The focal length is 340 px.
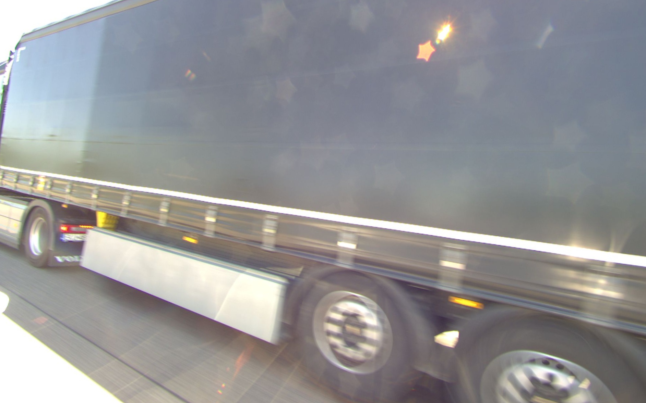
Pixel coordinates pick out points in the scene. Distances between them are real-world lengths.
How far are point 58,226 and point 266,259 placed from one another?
12.1ft

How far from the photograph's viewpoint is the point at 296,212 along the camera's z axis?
2.90 meters

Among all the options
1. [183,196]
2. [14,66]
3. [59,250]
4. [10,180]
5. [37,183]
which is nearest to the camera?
[183,196]

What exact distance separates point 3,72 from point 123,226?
4610 millimetres

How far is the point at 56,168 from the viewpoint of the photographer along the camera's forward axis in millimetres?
5383

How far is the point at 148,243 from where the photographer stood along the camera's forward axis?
13.6 feet

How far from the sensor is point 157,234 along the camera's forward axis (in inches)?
186

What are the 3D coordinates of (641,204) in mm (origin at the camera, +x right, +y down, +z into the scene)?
(1679, 18, 1771)

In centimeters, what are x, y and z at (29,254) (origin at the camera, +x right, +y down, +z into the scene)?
(-478, 84, 552)

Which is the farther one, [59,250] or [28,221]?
[28,221]

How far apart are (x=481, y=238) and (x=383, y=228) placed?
2.08 feet

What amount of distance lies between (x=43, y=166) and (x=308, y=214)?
17.6ft

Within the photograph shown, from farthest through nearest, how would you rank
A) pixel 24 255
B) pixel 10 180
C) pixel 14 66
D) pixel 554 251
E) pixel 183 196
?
pixel 14 66
pixel 10 180
pixel 24 255
pixel 183 196
pixel 554 251

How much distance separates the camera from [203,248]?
169 inches

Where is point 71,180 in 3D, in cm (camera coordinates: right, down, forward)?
(-378, -30, 513)

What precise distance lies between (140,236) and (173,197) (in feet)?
3.82

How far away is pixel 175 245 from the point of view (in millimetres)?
4538

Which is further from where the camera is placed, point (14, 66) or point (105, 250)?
point (14, 66)

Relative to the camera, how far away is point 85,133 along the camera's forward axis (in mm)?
5024

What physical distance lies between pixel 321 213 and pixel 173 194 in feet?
6.41

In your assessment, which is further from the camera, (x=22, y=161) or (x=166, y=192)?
(x=22, y=161)

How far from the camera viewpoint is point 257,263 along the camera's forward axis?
3.78m

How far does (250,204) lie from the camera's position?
3.18 meters
